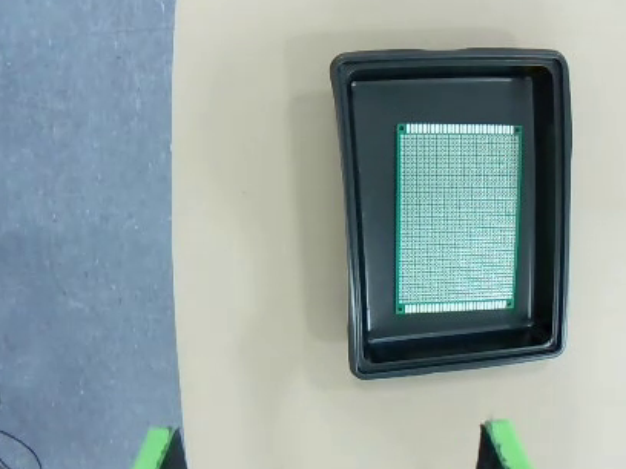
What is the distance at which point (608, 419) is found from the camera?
1.207 feet

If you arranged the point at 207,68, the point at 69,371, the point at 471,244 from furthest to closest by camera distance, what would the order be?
the point at 69,371, the point at 471,244, the point at 207,68

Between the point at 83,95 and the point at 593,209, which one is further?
the point at 83,95

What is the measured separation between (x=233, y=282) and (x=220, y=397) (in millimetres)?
83

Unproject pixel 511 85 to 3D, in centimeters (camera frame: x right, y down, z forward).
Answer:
(12.1, -9.3, 31.6)

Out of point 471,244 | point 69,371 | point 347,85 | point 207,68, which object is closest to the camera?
point 347,85

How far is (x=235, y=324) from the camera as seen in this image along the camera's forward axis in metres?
0.349

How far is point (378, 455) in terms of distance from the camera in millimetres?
370

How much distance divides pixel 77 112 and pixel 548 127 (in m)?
1.126

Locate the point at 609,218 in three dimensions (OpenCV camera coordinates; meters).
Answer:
(0.201, -0.013, 0.337)

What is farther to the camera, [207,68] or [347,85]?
[207,68]

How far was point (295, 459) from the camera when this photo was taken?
14.55 inches

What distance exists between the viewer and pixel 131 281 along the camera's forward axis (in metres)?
1.255

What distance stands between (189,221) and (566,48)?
0.264m

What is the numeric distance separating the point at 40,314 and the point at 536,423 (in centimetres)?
124.8

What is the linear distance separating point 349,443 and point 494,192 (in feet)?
0.650

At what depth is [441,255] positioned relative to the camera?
1.113 ft

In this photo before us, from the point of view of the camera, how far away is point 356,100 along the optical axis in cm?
31.9

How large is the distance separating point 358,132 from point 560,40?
0.479ft

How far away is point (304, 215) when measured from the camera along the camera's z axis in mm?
335

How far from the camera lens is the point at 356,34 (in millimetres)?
314

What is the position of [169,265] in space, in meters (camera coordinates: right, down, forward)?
(-0.332, 0.070, 1.247)

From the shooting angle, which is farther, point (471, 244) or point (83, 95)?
point (83, 95)
